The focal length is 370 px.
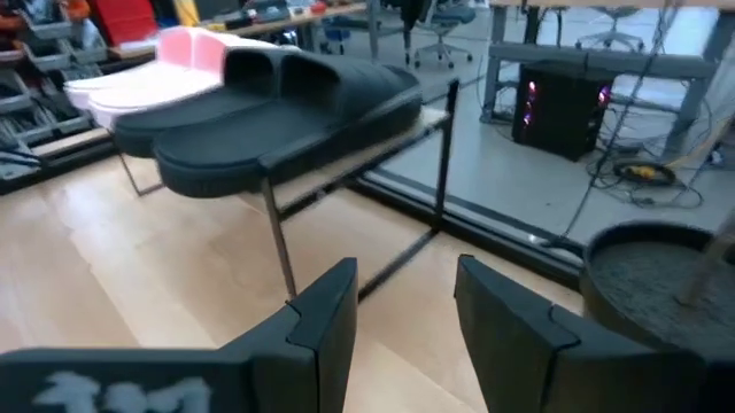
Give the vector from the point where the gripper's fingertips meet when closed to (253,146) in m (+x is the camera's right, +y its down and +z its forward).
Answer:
(-0.085, -0.059, 0.130)

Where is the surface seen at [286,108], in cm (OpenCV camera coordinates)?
(-6.5, -8.0, 29.5)

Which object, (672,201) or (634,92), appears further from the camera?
(634,92)

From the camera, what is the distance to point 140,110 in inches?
12.18

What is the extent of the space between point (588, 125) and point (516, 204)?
0.688m

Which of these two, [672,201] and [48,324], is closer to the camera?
[48,324]

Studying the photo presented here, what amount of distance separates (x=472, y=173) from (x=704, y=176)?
1.222m

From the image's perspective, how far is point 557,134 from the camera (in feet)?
7.377

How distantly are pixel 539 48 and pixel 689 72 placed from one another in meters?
0.775

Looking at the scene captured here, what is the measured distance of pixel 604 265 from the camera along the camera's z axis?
0.265 meters

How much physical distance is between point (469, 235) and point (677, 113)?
2391 mm

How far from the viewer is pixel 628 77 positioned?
6.808 feet

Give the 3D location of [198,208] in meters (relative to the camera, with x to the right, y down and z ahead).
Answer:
(-0.235, 0.000, 0.508)

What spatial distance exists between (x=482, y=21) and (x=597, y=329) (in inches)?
191.06

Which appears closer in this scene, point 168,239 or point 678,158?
point 168,239

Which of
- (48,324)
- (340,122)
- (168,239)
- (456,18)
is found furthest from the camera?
(456,18)

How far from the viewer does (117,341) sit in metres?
0.333

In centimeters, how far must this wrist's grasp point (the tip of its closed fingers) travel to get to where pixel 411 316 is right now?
24.1

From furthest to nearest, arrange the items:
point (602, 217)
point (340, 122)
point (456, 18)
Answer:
point (456, 18) > point (602, 217) > point (340, 122)

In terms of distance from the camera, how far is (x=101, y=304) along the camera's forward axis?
371 millimetres

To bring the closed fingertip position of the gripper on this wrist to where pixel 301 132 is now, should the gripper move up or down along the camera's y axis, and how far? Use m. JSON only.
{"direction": "up", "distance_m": 0.071}

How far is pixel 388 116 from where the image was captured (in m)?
0.288

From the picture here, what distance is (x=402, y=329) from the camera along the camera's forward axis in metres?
0.323

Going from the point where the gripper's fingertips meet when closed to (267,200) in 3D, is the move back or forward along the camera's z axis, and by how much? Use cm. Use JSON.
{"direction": "forward", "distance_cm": 12.5}

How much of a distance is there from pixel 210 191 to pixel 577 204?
79.24 inches

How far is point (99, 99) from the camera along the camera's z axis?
340mm

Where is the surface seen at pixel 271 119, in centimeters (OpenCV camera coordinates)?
(-7.3, -6.6, 27.6)
